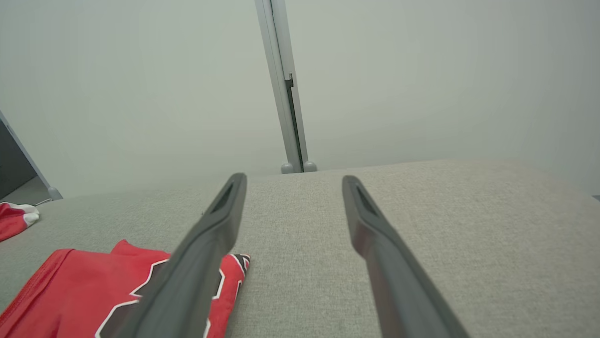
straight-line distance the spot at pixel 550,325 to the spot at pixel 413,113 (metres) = 0.541
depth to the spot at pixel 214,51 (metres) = 0.616
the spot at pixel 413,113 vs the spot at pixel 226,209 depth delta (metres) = 0.552
